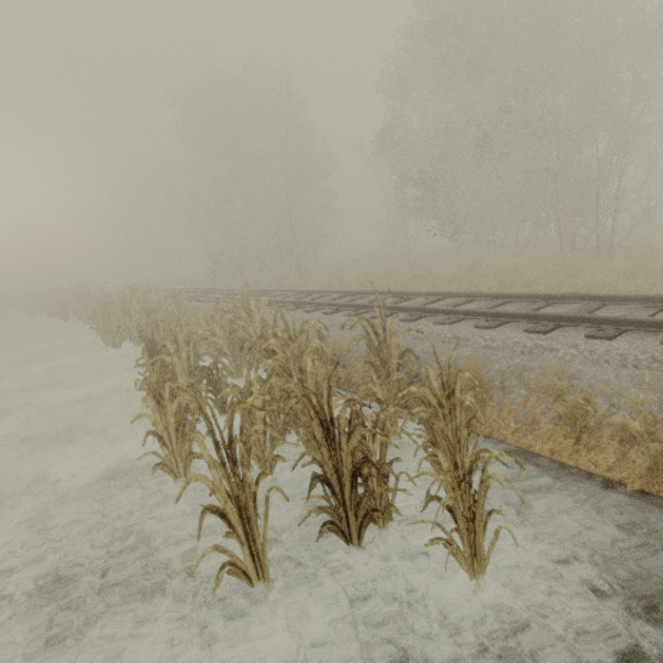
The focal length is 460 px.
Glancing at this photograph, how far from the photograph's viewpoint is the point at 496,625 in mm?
3146

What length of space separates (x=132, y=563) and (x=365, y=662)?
2.82 meters

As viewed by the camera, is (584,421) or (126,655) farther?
(584,421)

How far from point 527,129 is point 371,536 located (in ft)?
57.6

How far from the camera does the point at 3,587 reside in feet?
15.7

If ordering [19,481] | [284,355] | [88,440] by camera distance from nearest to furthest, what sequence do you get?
[284,355] < [19,481] < [88,440]

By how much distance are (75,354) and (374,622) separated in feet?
58.2

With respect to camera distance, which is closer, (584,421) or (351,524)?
(351,524)

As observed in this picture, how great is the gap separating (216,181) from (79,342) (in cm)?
2568

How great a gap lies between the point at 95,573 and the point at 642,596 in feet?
16.2

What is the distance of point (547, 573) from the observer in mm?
3464

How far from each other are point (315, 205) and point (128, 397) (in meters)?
30.4

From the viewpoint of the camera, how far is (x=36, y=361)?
17952mm

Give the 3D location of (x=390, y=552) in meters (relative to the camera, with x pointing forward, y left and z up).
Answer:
(4.12, -0.55, -2.04)

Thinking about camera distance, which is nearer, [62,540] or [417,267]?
[62,540]

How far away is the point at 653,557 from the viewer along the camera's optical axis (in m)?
3.33

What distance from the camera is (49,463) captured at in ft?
25.9

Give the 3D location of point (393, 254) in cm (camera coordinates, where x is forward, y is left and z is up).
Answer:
(3198, -442, 536)

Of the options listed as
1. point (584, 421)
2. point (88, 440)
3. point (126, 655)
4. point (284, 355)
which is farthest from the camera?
point (88, 440)

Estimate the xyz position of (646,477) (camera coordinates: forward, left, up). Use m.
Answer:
(4.02, -2.96, -1.37)

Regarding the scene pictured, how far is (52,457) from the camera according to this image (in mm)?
8111
